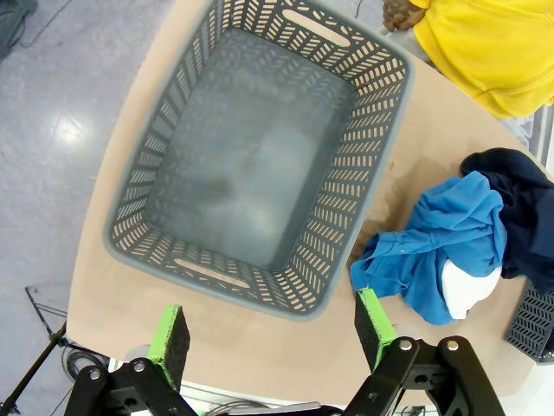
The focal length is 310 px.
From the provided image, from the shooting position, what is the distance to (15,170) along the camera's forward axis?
3.413ft

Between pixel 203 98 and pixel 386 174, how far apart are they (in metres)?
0.274

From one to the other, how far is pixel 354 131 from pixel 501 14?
1.220 feet

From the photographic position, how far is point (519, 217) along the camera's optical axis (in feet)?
1.110

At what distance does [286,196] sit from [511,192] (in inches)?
12.73

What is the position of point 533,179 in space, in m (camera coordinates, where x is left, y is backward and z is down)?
(-0.375, -0.344, -0.044)

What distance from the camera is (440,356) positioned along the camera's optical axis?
88mm

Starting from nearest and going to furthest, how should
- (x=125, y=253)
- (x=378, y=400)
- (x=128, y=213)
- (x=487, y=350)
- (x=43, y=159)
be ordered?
(x=378, y=400) < (x=125, y=253) < (x=128, y=213) < (x=487, y=350) < (x=43, y=159)

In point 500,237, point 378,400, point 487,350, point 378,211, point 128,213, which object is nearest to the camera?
point 378,400

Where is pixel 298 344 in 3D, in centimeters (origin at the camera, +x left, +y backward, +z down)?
(-3.3, -44.0, 20.1)

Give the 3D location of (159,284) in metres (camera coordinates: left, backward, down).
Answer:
(0.154, -0.387, 0.098)

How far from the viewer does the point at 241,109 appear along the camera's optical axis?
0.377 metres

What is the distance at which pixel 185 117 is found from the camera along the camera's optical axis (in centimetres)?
36.4

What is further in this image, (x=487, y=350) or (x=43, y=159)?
(x=43, y=159)

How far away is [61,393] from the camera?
118.0 cm

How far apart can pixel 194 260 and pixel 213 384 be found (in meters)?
0.229

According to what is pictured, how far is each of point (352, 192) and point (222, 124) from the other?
7.02 inches

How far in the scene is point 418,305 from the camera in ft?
1.424

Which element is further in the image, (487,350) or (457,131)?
(487,350)

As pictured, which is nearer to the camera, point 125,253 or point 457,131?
point 125,253

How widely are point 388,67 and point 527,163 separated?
0.877 ft

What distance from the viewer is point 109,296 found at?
0.374 metres

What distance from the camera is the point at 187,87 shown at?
1.059 ft
